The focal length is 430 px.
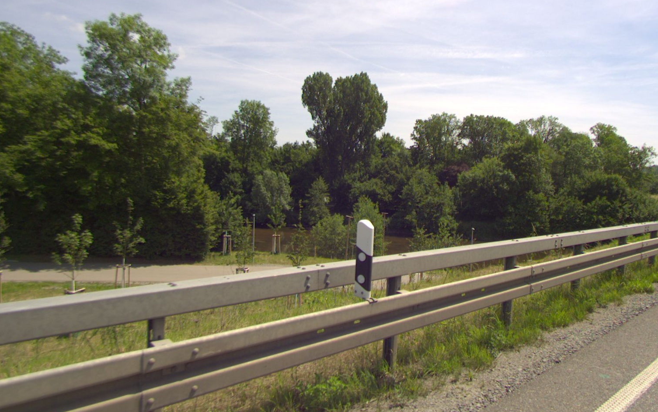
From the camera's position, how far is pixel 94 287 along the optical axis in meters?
26.0

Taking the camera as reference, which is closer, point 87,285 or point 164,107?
point 87,285

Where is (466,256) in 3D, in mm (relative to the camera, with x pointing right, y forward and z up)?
(13827, 43118, -4918)

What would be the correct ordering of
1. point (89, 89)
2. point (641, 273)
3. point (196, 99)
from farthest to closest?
point (89, 89), point (196, 99), point (641, 273)

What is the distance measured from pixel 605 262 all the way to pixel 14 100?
3937cm

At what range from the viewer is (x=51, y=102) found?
110ft

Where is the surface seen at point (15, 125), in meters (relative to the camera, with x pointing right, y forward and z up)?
(-25.09, 36.00, 6.29)

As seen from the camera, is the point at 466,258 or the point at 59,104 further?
the point at 466,258

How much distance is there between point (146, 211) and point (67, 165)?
9.77 m

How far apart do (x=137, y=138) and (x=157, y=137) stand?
7.88ft

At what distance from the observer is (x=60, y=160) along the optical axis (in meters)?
36.9

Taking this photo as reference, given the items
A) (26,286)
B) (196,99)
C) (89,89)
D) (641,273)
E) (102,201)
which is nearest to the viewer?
(641,273)

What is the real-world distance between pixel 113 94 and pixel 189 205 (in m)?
10.4

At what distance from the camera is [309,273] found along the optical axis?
3439 centimetres

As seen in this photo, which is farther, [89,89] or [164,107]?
[89,89]

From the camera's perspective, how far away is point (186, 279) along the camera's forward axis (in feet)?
103

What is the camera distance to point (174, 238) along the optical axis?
36541 mm

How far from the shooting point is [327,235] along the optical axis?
4624 centimetres

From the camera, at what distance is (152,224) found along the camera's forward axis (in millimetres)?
35587

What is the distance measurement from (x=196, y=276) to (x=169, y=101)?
1371 centimetres

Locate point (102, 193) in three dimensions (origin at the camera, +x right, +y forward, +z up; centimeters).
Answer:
(-1740, 3439, 96)

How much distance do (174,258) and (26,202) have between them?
1115 centimetres

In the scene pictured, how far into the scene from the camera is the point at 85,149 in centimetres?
3964
